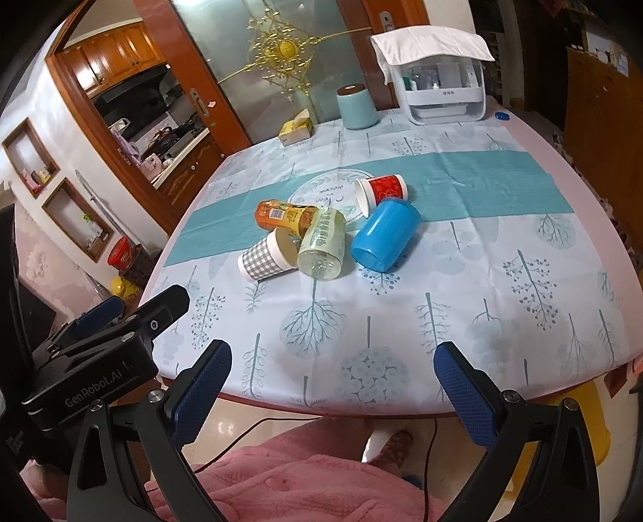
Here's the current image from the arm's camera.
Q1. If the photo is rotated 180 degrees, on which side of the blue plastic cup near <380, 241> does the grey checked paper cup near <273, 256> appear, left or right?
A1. right

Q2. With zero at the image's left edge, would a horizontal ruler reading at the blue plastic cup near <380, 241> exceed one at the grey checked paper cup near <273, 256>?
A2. yes

